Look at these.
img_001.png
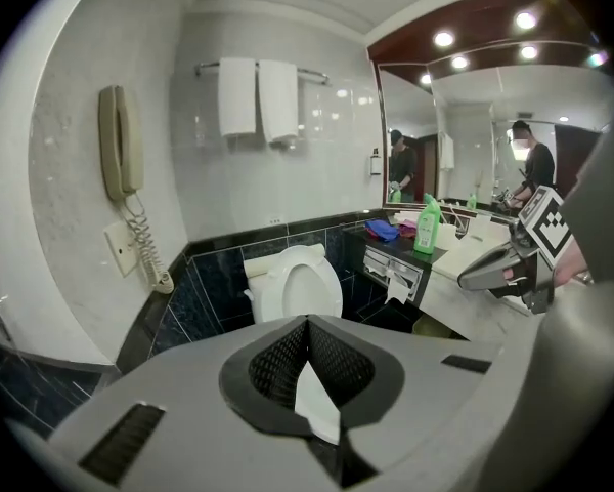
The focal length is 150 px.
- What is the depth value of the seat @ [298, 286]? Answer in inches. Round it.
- 25 inches
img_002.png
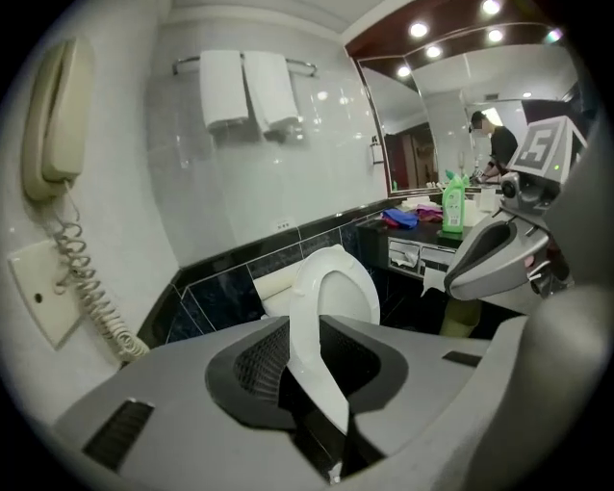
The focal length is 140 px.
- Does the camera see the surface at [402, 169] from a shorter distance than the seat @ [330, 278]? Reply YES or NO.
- NO
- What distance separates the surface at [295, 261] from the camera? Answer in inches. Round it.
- 25 inches
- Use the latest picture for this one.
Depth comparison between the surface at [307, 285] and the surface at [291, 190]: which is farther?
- the surface at [291, 190]
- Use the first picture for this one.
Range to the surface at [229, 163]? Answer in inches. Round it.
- 22 inches
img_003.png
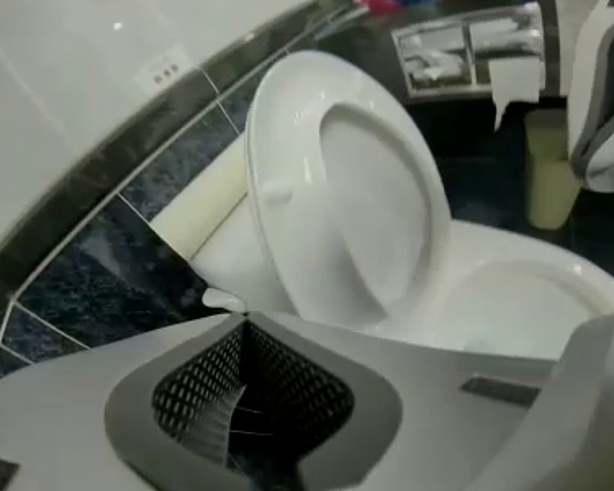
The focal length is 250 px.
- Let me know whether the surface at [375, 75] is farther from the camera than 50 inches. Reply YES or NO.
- NO
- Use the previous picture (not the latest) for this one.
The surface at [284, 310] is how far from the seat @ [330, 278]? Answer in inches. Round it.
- 7 inches
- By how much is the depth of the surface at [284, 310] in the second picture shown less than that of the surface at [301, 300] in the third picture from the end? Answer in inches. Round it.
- 8 inches
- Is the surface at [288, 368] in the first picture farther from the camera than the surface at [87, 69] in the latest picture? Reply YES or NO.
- NO
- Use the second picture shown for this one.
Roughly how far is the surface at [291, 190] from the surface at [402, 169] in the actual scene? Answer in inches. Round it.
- 36 inches
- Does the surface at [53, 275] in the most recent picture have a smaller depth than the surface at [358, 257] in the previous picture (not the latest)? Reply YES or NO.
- YES
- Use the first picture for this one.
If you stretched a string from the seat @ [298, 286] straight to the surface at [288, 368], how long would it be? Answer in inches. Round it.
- 22 inches
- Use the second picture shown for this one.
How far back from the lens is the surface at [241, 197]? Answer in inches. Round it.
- 18 inches
